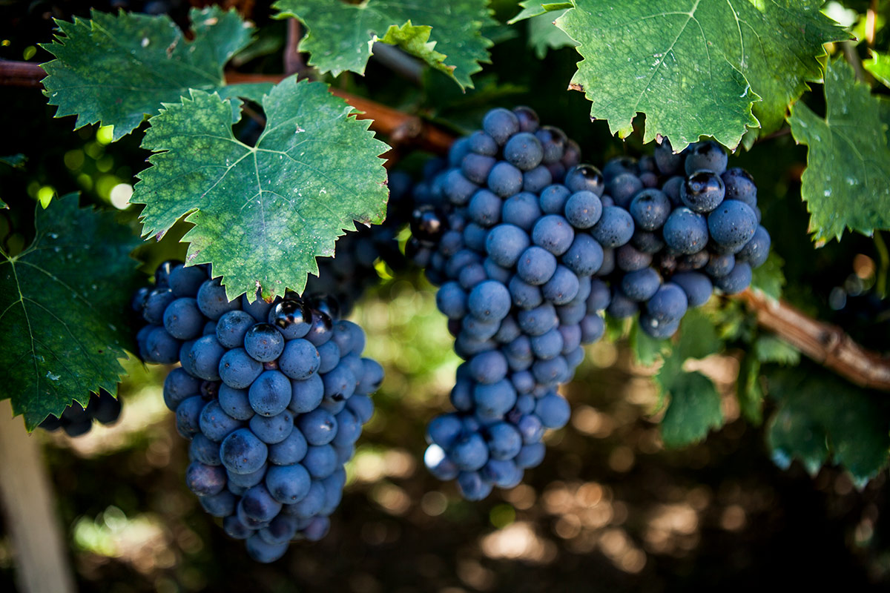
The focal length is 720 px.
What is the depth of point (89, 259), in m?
0.342
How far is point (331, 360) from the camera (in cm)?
31.4
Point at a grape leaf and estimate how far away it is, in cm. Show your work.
Location: (262, 183)
Edges: (133, 196), (386, 174)
Span in the image = sqrt((386 - 133)^2 + (196 - 174)^2) = 254 px
Physical span: about 10.3 cm
Distance from the camera = focal length * physical span / span in the image = 720 * 10.3 / 254 = 29.2 cm
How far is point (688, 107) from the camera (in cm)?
28.9
